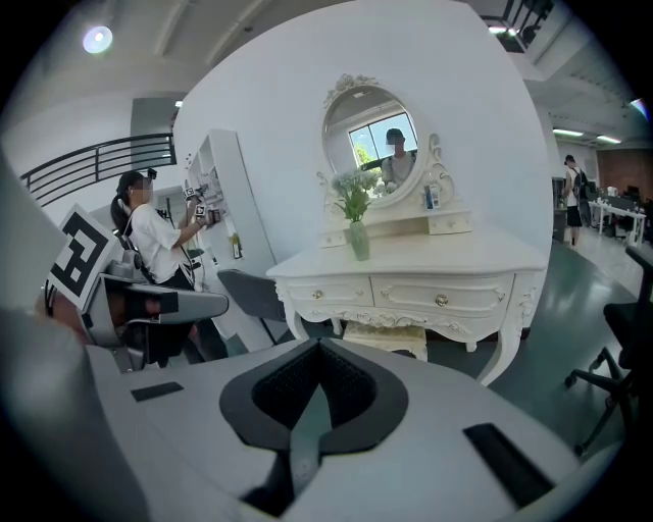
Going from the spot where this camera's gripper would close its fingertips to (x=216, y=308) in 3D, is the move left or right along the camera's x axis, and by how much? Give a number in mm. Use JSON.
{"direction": "left", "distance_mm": 111}

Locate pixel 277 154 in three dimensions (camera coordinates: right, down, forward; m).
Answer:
(-0.321, -0.716, 0.881)

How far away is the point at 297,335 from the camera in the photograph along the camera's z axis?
0.80 m

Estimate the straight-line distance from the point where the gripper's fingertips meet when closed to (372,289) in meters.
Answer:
0.39

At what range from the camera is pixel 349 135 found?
64.3 centimetres

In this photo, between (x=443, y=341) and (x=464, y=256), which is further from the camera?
(x=443, y=341)

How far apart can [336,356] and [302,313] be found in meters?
0.62

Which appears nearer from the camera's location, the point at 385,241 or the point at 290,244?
the point at 385,241

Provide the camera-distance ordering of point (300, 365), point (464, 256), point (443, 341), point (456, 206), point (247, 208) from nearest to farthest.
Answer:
point (300, 365), point (464, 256), point (456, 206), point (443, 341), point (247, 208)

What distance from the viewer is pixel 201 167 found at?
980mm

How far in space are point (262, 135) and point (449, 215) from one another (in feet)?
4.05

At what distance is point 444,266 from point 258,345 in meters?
1.32

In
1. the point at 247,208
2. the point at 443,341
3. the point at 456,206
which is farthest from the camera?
the point at 247,208

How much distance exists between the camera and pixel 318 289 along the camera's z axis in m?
0.56

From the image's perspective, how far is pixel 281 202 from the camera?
40.29 inches

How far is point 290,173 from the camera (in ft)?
2.92

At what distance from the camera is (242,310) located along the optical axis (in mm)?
1022

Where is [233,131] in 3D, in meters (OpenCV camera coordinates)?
(-0.778, -1.106, 0.949)

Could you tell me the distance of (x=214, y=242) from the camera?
1460 millimetres

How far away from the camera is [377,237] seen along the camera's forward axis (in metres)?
0.71

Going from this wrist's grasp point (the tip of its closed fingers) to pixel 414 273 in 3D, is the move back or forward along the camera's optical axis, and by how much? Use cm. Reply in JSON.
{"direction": "forward", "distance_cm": 25.6}

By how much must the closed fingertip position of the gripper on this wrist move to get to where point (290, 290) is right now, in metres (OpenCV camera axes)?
(-0.142, 0.070, 0.536)

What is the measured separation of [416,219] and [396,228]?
9.9cm

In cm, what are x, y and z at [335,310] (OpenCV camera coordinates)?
(3.9, 19.0, 57.6)

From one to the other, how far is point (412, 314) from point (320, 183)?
0.77 m

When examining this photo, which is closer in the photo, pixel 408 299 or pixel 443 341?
pixel 408 299

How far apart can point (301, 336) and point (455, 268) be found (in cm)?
78.0
